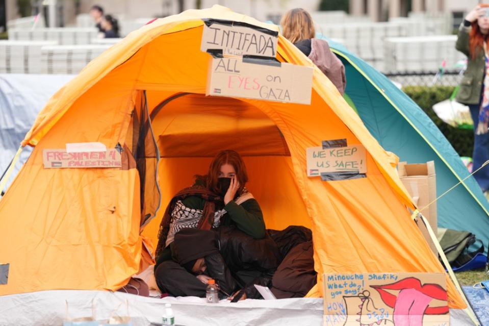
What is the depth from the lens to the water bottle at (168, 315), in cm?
726.2
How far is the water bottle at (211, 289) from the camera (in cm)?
853.1
